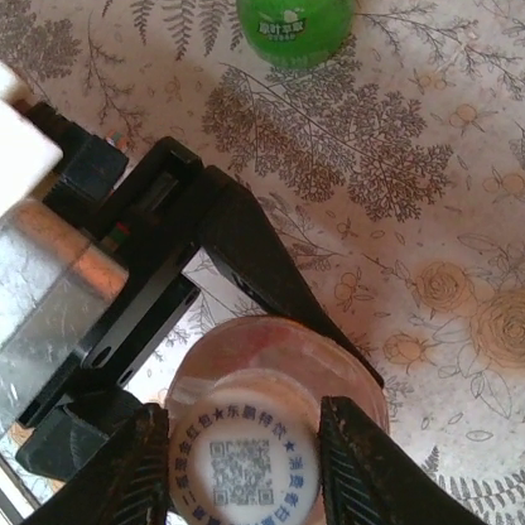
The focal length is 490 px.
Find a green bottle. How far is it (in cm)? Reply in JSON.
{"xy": [292, 9], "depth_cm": 24.7}
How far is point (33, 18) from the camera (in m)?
0.36
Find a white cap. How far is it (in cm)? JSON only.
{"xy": [247, 477], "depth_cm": 9.0}
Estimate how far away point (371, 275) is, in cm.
27.3
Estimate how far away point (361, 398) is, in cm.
13.4
